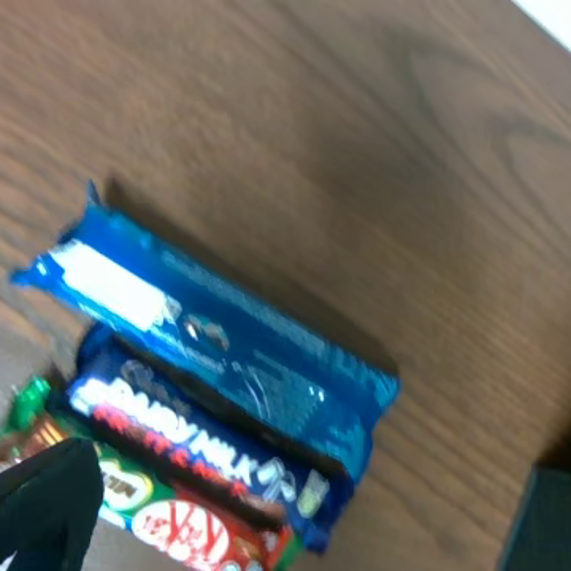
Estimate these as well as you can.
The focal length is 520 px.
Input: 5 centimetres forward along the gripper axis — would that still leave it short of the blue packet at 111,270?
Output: Yes
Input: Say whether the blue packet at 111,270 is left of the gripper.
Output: Yes
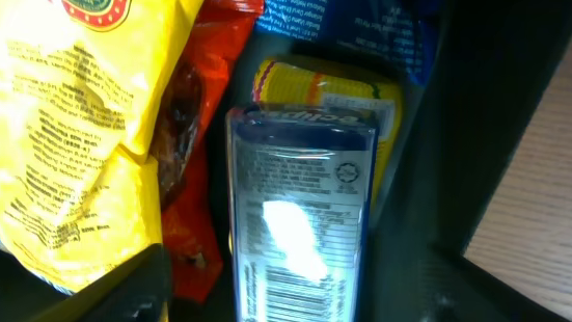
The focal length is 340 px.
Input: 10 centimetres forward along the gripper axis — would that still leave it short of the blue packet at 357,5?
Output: No
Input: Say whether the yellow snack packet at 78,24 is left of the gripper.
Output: Yes
